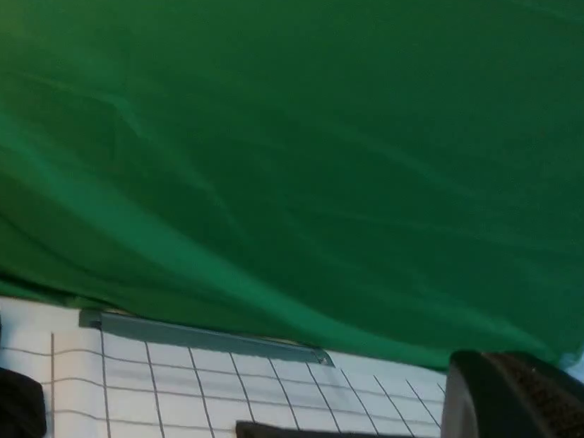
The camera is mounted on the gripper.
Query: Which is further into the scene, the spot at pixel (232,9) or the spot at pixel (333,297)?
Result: spot at pixel (333,297)
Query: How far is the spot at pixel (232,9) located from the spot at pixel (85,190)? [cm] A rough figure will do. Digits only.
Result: 23
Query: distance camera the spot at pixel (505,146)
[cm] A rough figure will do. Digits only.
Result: 75
